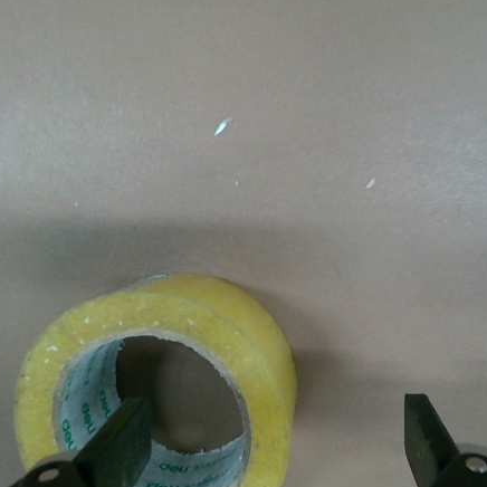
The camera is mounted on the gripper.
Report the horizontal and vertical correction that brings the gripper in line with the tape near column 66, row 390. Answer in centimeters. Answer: left by 7.8 cm / up by 0.7 cm
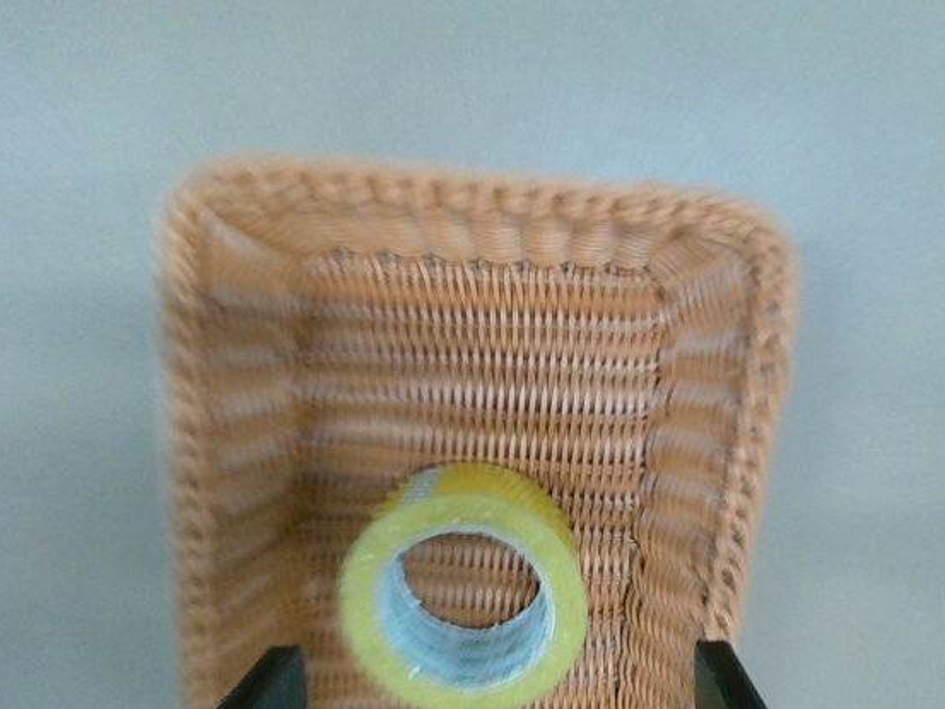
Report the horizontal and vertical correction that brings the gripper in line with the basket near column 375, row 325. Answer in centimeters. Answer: left by 6.6 cm / up by 8.3 cm
